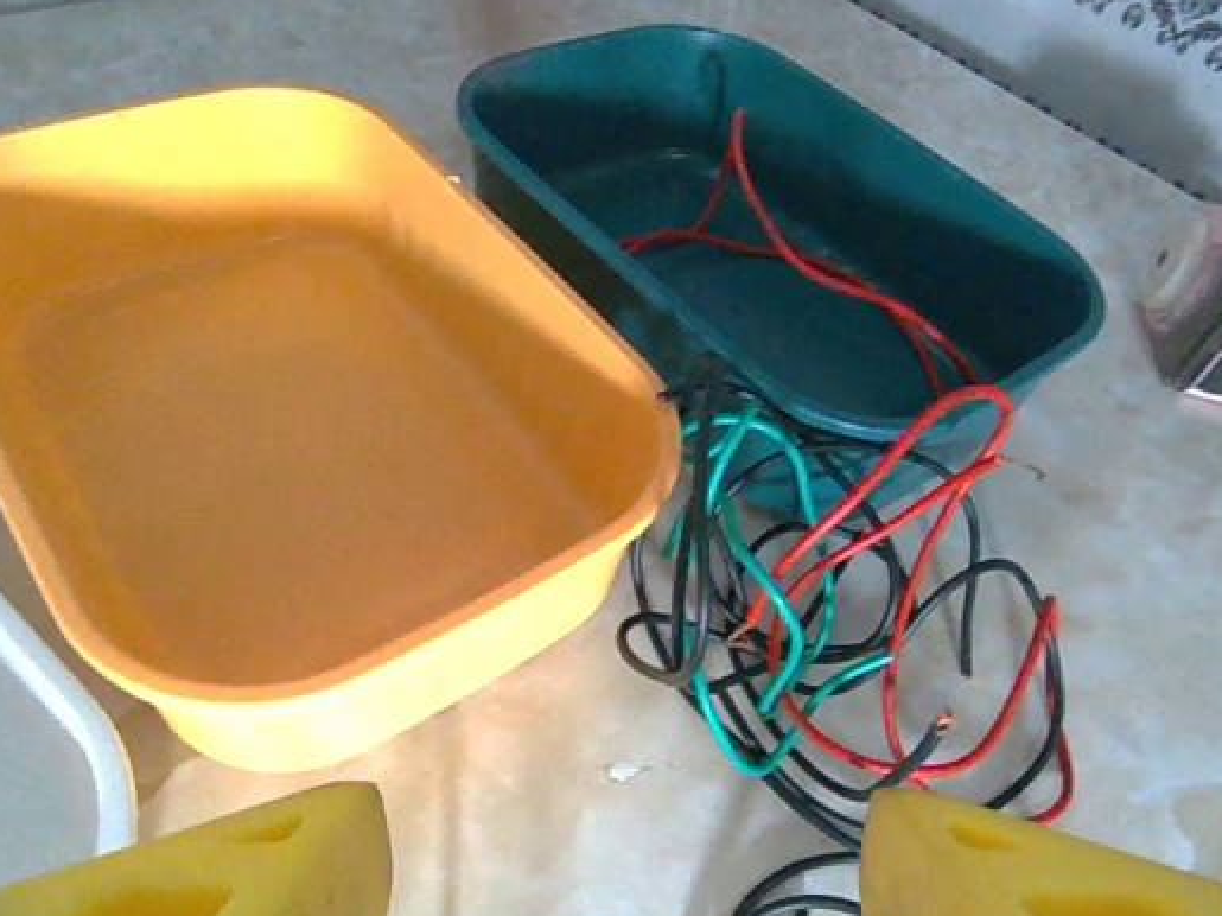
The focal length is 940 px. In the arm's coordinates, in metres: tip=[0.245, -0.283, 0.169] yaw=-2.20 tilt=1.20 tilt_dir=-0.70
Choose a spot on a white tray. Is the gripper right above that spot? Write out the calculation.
White tray: pixel (3, 784)
Where the gripper would land: below the image
Error right in the image ≈ -0.132 m
Error up in the image ≈ 0.064 m
Image right, in the arm's axes = (cos(yaw), sin(yaw)) = (cos(-2.20), sin(-2.20)) = (-0.589, -0.808)
Image up, in the arm's axes = (-sin(yaw), cos(yaw)) = (0.808, -0.589)
Move = error right × image right + error up × image up = -0.132 × (-0.589, -0.808) + 0.064 × (0.808, -0.589) = (0.129, 0.069) m
New position = tip + move = (0.245, -0.283) + (0.129, 0.069) = (0.374, -0.214) m
Distance to move = √(0.129² + 0.069²) = 0.146 m
Lined up (within 0.02 m)? 0.146 ≥ 0.02, so no
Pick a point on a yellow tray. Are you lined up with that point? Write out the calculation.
Yellow tray: pixel (319, 456)
Where the gripper would land: below the image
Error right in the image ≈ -0.079 m
Error up in the image ≈ 0.184 m
Image right, in the arm's axes = (cos(yaw), sin(yaw)) = (cos(-2.20), sin(-2.20)) = (-0.589, -0.808)
Image up, in the arm's axes = (-sin(yaw), cos(yaw)) = (0.808, -0.589)
Move = error right × image right + error up × image up = -0.079 × (-0.589, -0.808) + 0.184 × (0.808, -0.589) = (0.195, -0.045) m
New position = tip + move = (0.245, -0.283) + (0.195, -0.045) = (0.440, -0.328) m
Distance to move = √(0.195² + (-0.045)²) = 0.200 m
Lined up (within 0.02 m)? 0.200 ≥ 0.02, so no
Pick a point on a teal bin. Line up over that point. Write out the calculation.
Teal bin: pixel (599, 131)
Where the gripper would land: below the image
Error right in the image ≈ 0.008 m
Error up in the image ≈ 0.378 m
Image right, in the arm's axes = (cos(yaw), sin(yaw)) = (cos(-2.20), sin(-2.20)) = (-0.589, -0.808)
Image up, in the arm's axes = (-sin(yaw), cos(yaw)) = (0.808, -0.589)
Move = error right × image right + error up × image up = 0.008 × (-0.589, -0.808) + 0.378 × (0.808, -0.589) = (0.301, -0.229) m
New position = tip + move = (0.245, -0.283) + (0.301, -0.229) = (0.546, -0.512) m
Distance to move = √(0.301² + (-0.229)²) = 0.378 m
Lined up already (within 0.02 m)? 0.378 ≥ 0.02, so no
